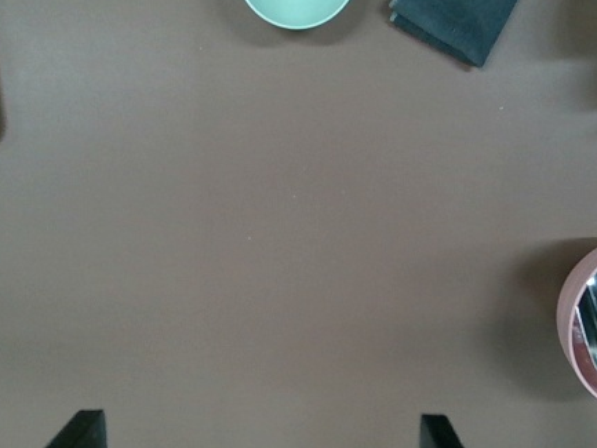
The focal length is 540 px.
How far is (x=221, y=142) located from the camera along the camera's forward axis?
59.1 centimetres

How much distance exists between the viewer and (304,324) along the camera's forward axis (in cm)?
62.4

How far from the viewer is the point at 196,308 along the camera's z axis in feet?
2.038

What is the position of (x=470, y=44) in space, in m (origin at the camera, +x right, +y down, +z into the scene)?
(0.180, -0.188, 0.558)

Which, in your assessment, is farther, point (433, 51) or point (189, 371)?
point (189, 371)

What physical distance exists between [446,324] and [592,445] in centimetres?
24.9

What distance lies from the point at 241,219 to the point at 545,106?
1.178 ft

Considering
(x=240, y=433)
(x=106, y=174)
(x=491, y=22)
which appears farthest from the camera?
(x=240, y=433)

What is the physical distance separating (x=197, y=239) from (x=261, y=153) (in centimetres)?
12.1

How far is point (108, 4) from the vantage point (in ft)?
1.861

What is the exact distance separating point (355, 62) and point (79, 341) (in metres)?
0.450

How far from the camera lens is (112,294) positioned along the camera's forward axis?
61.8 cm

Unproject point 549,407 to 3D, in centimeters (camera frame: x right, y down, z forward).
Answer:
(30.7, 22.4, 64.2)

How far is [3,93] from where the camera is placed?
58.2 cm

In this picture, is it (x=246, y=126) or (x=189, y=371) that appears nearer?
(x=246, y=126)

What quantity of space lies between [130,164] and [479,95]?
392mm

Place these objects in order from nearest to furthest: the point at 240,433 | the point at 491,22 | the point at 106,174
1. the point at 491,22
2. the point at 106,174
3. the point at 240,433

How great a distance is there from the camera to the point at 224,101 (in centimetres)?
58.4

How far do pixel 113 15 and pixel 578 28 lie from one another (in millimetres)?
499

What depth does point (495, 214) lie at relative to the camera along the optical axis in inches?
23.80

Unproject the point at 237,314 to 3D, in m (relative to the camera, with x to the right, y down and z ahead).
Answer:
(-0.071, 0.106, 0.622)

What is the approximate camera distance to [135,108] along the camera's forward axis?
1.918ft

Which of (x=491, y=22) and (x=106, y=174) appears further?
(x=106, y=174)
